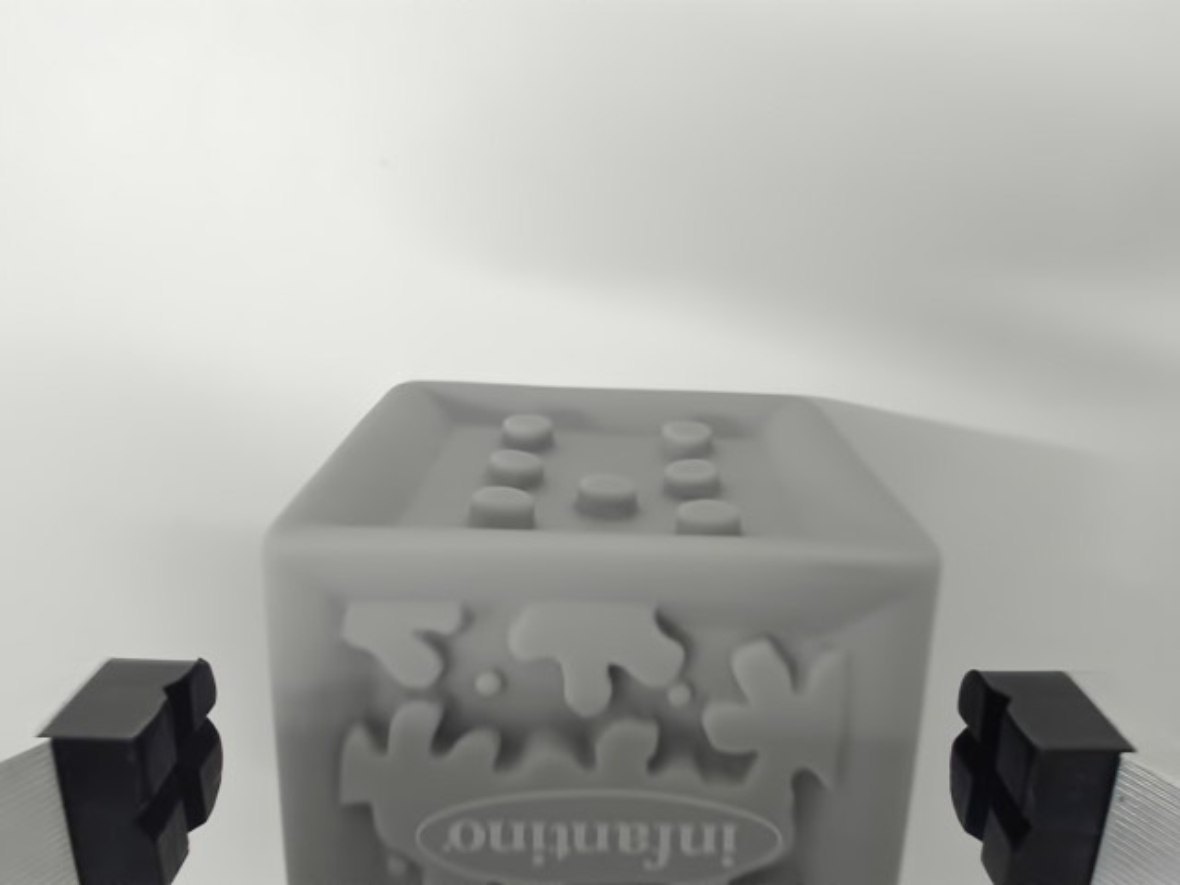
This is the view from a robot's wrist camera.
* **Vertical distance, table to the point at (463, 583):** 49 mm
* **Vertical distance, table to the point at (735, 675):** 49 mm
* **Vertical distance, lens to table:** 118 mm
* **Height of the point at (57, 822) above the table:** 46 mm
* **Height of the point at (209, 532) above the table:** 0 mm
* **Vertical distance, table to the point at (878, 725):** 49 mm
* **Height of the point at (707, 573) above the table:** 49 mm
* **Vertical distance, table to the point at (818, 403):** 0 mm
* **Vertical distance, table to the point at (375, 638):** 49 mm
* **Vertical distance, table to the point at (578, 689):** 49 mm
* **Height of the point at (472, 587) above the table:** 49 mm
